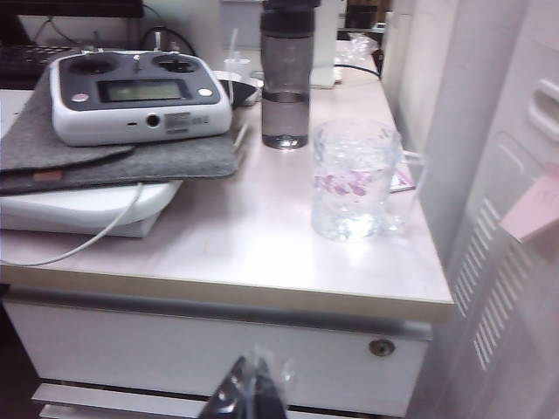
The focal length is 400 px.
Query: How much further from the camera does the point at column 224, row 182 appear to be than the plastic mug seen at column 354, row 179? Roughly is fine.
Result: 0.14 m
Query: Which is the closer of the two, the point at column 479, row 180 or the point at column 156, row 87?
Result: The point at column 156, row 87
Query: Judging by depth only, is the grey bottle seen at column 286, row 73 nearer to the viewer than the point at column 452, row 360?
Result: Yes
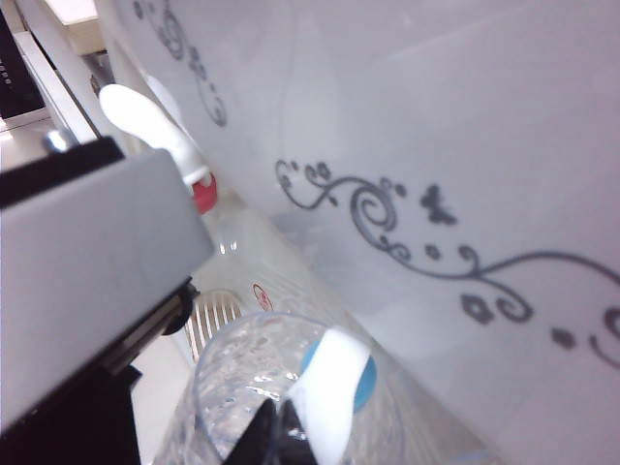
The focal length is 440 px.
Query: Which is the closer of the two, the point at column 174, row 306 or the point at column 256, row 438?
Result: The point at column 256, row 438
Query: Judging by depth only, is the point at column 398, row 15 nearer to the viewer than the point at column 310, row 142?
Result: Yes
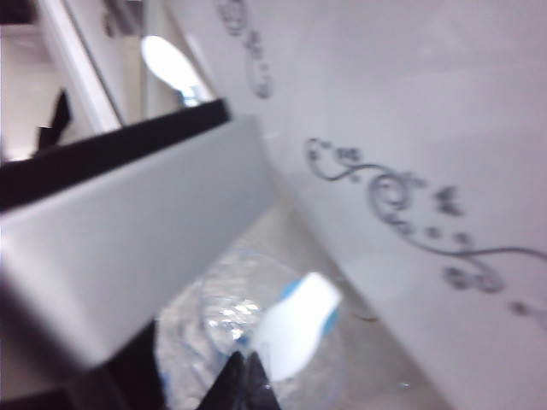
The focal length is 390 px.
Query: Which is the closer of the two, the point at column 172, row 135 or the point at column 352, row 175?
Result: The point at column 172, row 135
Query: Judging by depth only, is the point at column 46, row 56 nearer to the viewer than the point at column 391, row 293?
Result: No
